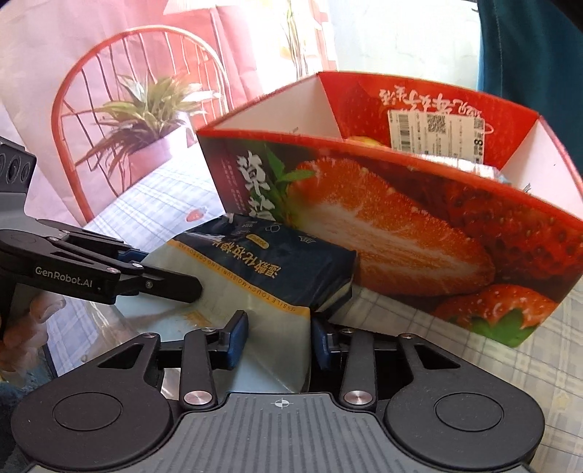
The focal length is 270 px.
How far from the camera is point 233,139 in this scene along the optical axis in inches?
7.49

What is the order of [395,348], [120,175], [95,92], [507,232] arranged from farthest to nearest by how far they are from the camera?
[120,175] > [95,92] > [507,232] > [395,348]

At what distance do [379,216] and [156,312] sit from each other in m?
0.162

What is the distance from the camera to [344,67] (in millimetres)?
1545

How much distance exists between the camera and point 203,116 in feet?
1.801

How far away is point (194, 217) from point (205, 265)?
0.590 feet

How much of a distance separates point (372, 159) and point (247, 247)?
4.05 inches

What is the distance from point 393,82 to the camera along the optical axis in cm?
26.7

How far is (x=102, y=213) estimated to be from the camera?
17.02 inches

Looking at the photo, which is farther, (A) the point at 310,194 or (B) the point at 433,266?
(A) the point at 310,194

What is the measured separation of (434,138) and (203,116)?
48.5 cm

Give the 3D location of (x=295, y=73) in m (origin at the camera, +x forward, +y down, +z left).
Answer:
(0.691, -0.549, -0.051)

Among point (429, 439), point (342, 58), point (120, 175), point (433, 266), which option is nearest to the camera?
point (429, 439)

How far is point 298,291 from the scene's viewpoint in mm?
144

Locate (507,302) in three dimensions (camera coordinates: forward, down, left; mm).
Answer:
(130, 31, -151)

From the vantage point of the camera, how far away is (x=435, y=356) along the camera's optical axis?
0.071 metres

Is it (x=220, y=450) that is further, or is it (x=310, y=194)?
(x=310, y=194)

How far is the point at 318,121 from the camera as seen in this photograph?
33.0 centimetres

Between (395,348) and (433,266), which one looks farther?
(433,266)

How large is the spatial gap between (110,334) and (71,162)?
1.149ft

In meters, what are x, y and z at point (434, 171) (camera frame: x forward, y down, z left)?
(0.115, -0.042, -0.078)

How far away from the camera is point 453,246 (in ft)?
0.448

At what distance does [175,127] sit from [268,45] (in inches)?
14.03
